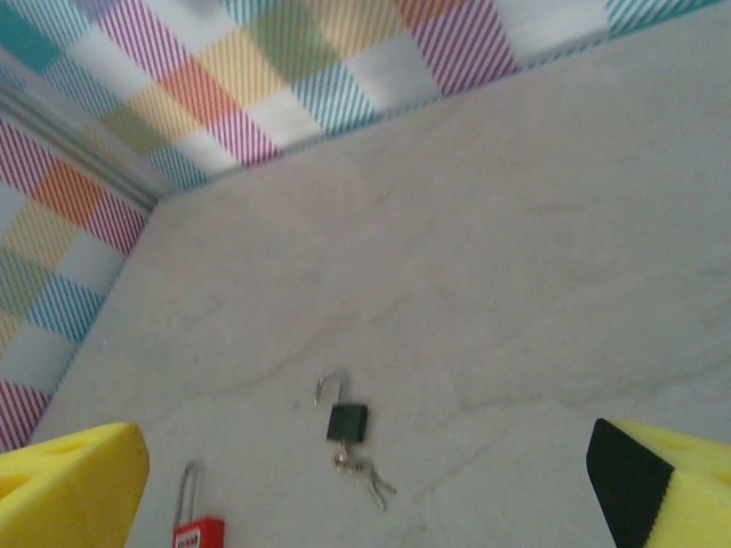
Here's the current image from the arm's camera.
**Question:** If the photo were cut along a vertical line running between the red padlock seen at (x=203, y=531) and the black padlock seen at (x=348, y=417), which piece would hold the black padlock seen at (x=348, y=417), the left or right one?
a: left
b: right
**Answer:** b

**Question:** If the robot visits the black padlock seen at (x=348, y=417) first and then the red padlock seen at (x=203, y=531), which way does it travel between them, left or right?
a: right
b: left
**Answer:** b

